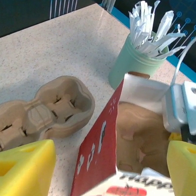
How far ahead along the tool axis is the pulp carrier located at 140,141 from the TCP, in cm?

14.8cm

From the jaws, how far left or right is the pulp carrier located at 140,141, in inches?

right by 1.8in

